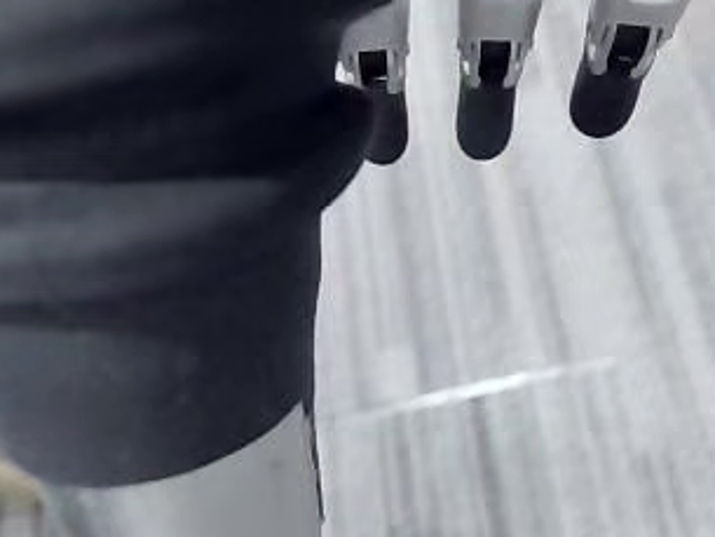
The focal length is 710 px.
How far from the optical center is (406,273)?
0.670 metres

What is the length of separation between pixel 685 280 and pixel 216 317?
0.585 m

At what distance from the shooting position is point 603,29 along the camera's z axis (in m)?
0.133

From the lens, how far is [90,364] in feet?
0.208

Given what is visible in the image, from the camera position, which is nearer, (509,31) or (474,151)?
(509,31)

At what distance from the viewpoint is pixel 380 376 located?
0.639m

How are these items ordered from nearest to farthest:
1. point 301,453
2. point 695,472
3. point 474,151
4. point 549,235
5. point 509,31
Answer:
point 301,453 < point 509,31 < point 474,151 < point 695,472 < point 549,235

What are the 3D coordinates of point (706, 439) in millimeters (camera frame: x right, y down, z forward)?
(267, 130, 525)

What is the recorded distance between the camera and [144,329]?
2.46 inches

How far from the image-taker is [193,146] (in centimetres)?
5.6

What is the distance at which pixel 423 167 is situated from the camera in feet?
2.324

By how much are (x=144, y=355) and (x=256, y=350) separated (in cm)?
1.0

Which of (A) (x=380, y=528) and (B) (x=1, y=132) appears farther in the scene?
(A) (x=380, y=528)

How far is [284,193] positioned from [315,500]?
0.041 meters

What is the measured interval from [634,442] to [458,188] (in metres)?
0.282

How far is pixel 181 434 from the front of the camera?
0.068m

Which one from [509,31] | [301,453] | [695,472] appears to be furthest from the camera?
[695,472]

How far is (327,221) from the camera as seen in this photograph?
2.379ft

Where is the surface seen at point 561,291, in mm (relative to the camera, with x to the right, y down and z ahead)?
(179, 20, 609)

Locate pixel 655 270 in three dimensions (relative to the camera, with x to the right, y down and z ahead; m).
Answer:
(0.253, 0.002, 0.586)

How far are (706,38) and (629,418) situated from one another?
0.369 meters

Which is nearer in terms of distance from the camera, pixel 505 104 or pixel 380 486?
pixel 505 104
